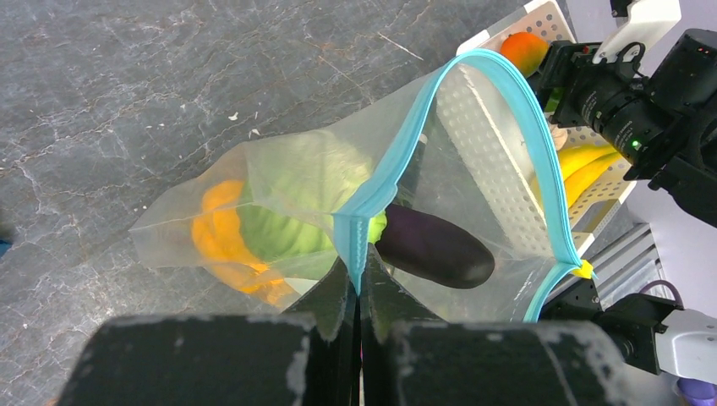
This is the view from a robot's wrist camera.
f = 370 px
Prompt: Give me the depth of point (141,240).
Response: Maybe 320 millimetres.

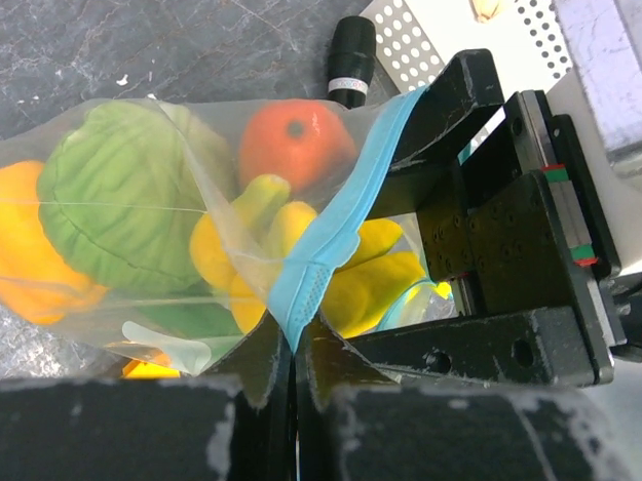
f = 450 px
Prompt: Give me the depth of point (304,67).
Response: Maybe 423 millimetres.

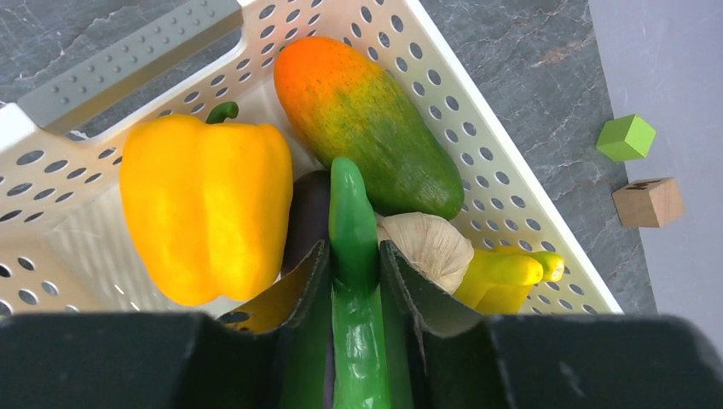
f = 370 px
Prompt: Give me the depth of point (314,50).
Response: Maybe 173 millimetres.

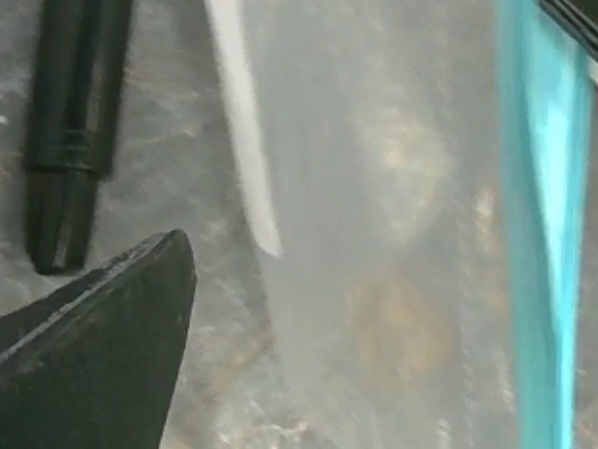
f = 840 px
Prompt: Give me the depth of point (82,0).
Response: Maybe 320 millimetres.

